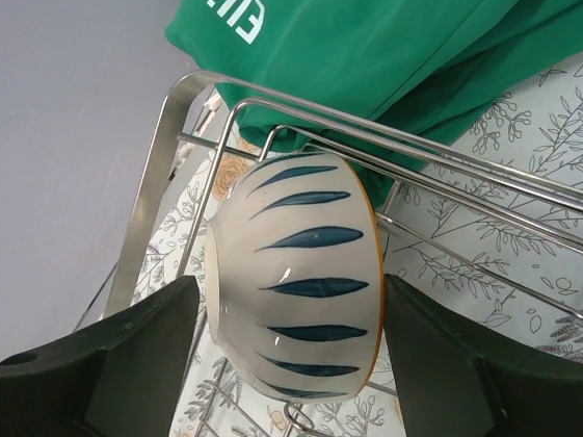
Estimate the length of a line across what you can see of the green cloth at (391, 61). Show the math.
Real size ≈ 19.1 cm
Endpoints: (194, 61), (560, 61)
Size in pixels = 560 − 194 = 366 px
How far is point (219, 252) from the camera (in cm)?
14.9
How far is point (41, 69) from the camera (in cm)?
24.0
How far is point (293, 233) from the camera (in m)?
0.138
